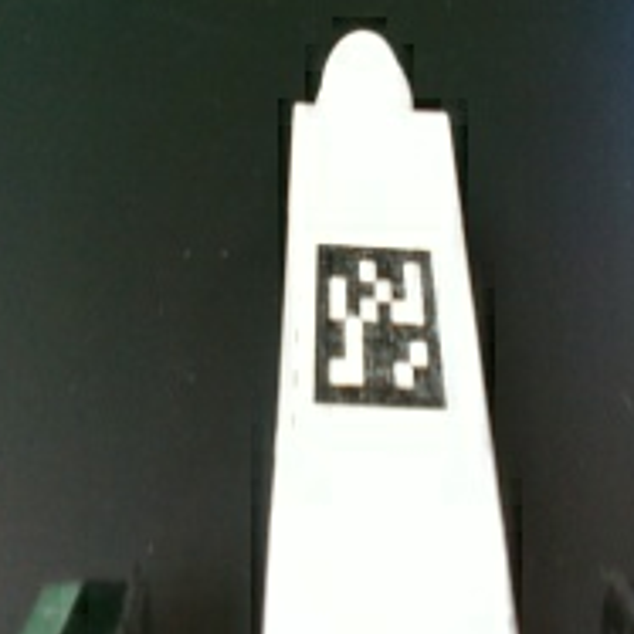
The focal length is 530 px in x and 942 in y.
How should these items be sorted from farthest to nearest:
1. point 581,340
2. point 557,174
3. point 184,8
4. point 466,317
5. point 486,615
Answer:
point 184,8 → point 557,174 → point 581,340 → point 466,317 → point 486,615

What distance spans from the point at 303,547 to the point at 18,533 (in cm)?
6.4

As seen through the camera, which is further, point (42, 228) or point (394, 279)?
point (42, 228)

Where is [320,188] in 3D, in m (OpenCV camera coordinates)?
(0.001, -0.013, 0.098)

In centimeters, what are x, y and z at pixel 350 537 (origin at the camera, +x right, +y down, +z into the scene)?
(0.4, 1.6, 6.9)

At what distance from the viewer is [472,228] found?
13.9 cm

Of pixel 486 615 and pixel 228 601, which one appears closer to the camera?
pixel 486 615

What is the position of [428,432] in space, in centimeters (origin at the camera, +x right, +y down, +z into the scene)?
(1.6, 0.9, 7.6)

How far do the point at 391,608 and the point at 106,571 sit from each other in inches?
2.32

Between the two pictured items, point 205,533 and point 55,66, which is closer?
point 205,533

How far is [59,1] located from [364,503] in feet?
0.52

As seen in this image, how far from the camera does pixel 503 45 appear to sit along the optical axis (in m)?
0.17

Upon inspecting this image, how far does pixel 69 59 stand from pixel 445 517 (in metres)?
0.14

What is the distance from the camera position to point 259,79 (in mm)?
164

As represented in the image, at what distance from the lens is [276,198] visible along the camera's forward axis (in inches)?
5.61

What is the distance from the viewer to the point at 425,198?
0.10 metres

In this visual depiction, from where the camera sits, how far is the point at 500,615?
2.54 inches

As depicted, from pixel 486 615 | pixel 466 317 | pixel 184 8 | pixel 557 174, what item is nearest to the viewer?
pixel 486 615

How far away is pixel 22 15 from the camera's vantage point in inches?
6.89

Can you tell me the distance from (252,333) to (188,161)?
4.1 cm

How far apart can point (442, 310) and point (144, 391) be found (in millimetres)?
66

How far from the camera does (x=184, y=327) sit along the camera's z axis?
124 mm

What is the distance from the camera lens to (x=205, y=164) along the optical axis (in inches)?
5.81
